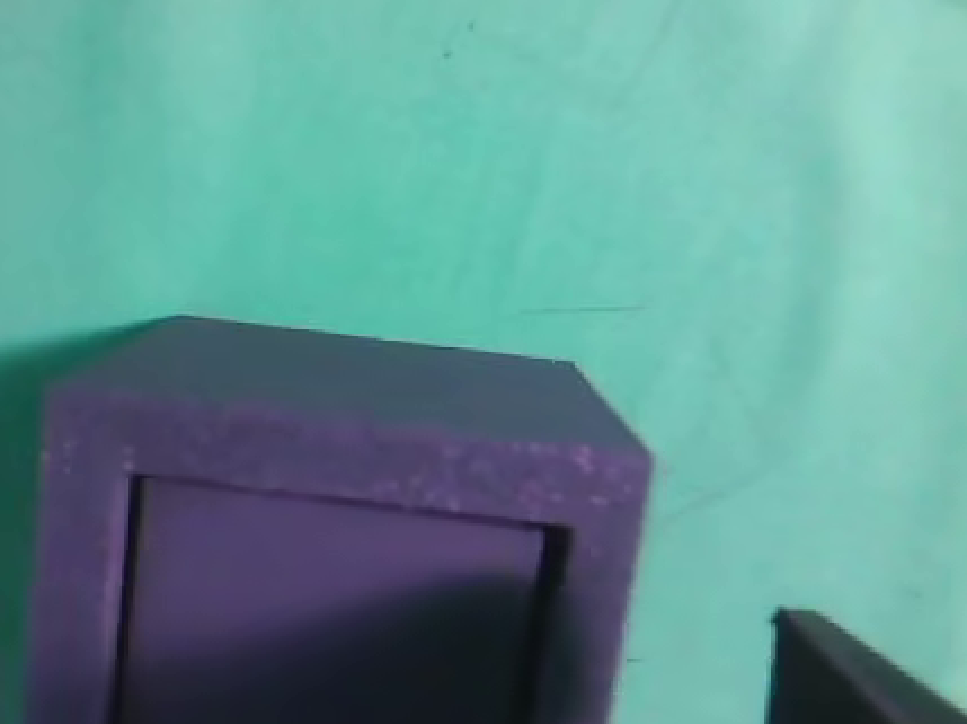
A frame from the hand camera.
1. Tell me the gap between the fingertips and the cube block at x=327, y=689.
0.050 m
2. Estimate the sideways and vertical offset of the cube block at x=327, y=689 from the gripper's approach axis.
left by 0.006 m, down by 0.039 m
